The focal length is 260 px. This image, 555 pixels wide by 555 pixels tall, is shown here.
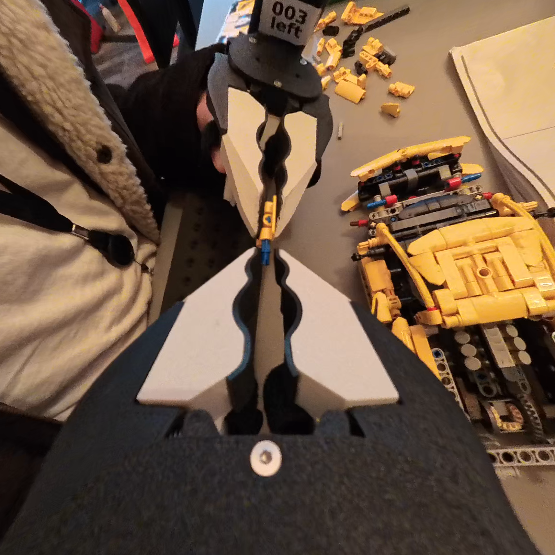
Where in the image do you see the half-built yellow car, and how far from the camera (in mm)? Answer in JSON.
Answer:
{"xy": [464, 287], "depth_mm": 155}

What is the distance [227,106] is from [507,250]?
0.618 ft

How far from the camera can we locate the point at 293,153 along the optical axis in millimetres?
170

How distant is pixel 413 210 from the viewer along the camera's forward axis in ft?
0.68

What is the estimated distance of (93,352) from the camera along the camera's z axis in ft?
0.73

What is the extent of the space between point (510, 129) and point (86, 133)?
365mm

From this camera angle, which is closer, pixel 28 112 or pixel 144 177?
pixel 28 112

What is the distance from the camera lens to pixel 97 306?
229 mm

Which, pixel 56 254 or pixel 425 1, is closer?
pixel 56 254

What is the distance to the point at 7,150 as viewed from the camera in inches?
6.98

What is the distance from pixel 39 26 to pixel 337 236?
26.0 centimetres

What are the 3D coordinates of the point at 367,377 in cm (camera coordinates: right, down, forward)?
(2.3, 2.6, 6.9)

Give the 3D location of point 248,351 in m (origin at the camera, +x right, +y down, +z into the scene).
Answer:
(-0.009, 0.022, 0.076)

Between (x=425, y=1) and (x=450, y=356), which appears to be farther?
(x=425, y=1)

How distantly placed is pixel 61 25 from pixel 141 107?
87 mm

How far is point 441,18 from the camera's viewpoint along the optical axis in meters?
0.33

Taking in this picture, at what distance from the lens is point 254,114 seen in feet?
0.55

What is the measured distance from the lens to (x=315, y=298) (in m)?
0.10

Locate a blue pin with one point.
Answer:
[265, 251]
